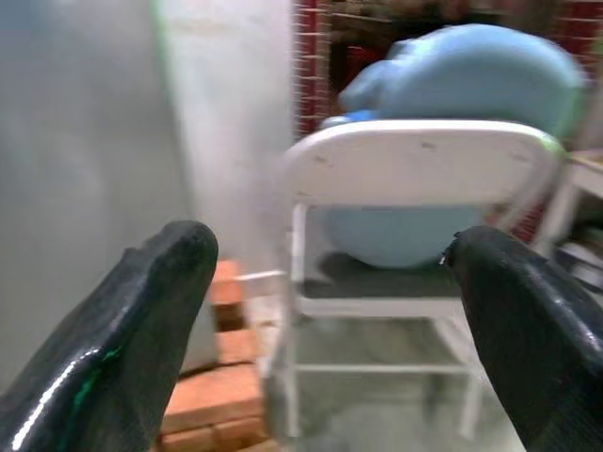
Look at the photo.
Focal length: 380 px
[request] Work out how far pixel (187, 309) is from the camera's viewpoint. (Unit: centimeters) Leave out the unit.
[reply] 8.2
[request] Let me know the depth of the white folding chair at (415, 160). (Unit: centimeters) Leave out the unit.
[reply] 55.7
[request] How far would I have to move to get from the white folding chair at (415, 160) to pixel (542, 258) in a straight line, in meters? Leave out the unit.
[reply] 0.508
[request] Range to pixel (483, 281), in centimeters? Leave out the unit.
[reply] 8.3
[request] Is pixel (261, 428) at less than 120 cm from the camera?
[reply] Yes
